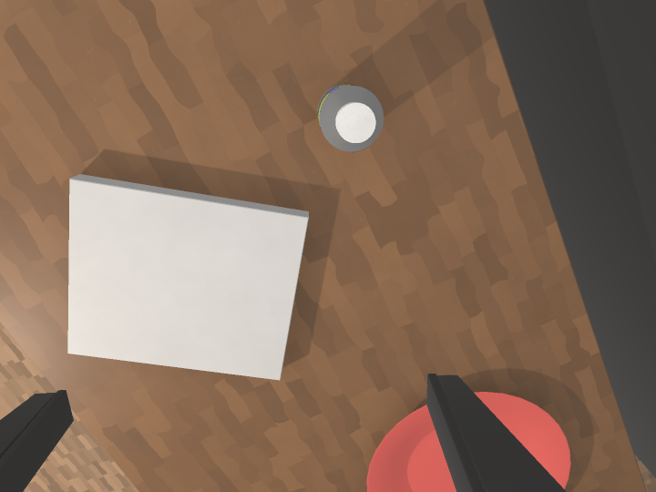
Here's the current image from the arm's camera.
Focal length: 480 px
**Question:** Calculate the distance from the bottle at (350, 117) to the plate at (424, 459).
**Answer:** I'd say 462 millimeters.

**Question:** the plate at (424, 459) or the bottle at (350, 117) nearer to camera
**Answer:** That's the bottle.

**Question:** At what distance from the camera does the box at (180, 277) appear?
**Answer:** 500 millimeters from the camera.

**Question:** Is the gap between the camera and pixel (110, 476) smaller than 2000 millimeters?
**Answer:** Yes

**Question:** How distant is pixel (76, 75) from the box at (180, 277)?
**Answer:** 215 millimeters

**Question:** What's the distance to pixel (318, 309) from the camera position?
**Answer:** Its depth is about 546 millimeters.

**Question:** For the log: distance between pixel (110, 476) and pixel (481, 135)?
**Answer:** Looks like 1416 millimeters.

